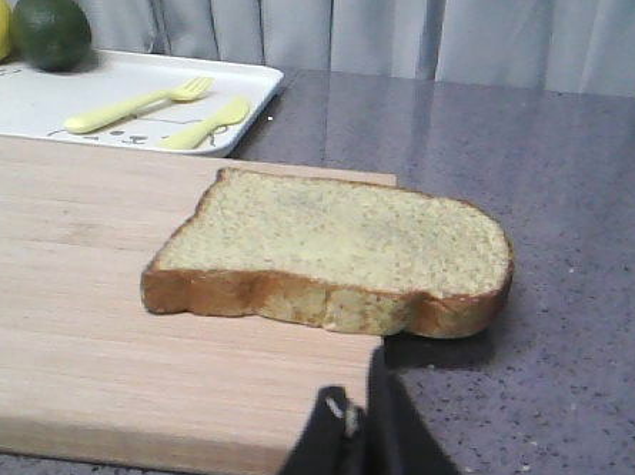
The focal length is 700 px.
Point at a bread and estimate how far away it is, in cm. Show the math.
Position in the image: (338, 253)
Edge pixels: (172, 236), (511, 272)
Apparent span = √((511 − 172)² + (272 − 236)²) = 341 px
True span ≈ 13.9 cm
Distance from the camera = focal length × true span ÷ apparent span = 700 × 13.9 ÷ 341 = 28.5 cm
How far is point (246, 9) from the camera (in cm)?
73.5
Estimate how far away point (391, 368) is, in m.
0.27
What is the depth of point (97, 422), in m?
0.21
